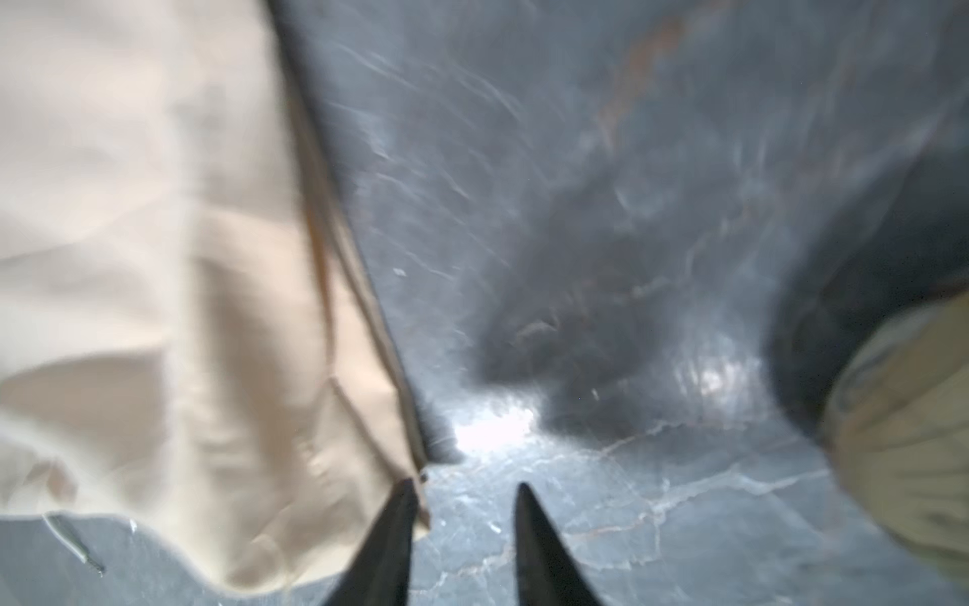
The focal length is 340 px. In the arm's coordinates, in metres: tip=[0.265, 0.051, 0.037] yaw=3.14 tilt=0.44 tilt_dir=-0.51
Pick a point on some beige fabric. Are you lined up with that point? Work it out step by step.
Beige fabric: pixel (200, 407)
Where the gripper would land: (490, 438)
Error right in the image ≈ -0.068 m
Error up in the image ≈ 0.024 m
Image right, in the arm's axes = (cos(yaw), sin(yaw)) = (cos(3.14), sin(3.14)) = (-1.000, 0.002)
Image up, in the arm's axes = (-sin(yaw), cos(yaw)) = (-0.002, -1.000)
Move = error right × image right + error up × image up = -0.068 × (-1.000, 0.002) + 0.024 × (-0.002, -1.000) = (0.068, -0.024) m
Goal = tip + move = (0.265, 0.051) + (0.068, -0.024) = (0.333, 0.027) m
Distance to move = √(0.068² + (-0.024)²) = 0.072 m
Lined up (within 0.02 m)? 0.072 ≥ 0.02, so no
